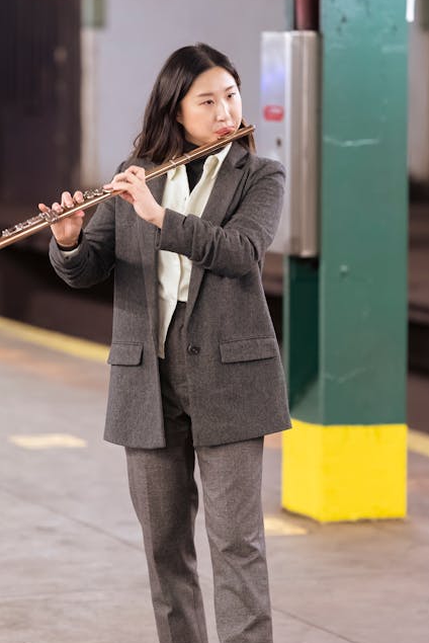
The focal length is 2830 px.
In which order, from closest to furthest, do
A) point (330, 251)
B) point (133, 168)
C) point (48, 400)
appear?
point (133, 168), point (330, 251), point (48, 400)

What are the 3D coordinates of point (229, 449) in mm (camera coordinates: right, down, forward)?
(37, 318, 7087)

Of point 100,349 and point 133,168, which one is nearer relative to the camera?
point 133,168

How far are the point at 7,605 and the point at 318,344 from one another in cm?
248

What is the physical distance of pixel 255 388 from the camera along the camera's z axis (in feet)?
23.3

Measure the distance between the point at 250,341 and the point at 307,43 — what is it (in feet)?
13.4

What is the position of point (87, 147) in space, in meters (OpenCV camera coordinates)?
(-1.62, -2.22, 36.08)

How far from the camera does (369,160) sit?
441 inches

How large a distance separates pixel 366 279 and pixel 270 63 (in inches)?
37.0

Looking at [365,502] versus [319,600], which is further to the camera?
[365,502]

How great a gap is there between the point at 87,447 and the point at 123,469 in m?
0.83

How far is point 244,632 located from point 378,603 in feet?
8.29

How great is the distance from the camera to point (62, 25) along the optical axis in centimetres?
3709

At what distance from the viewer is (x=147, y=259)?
7217mm

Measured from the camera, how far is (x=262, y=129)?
1122 cm

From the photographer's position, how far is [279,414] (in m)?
7.14

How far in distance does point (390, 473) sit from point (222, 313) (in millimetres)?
4359

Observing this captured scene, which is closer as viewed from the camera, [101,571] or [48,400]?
[101,571]

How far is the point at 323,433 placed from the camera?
1115cm

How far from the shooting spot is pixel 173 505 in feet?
23.7

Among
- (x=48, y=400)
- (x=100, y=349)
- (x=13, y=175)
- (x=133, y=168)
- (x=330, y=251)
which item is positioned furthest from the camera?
(x=13, y=175)

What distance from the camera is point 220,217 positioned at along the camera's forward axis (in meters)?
7.19

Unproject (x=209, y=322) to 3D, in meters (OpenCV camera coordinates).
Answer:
(-0.01, 0.00, 7.10)
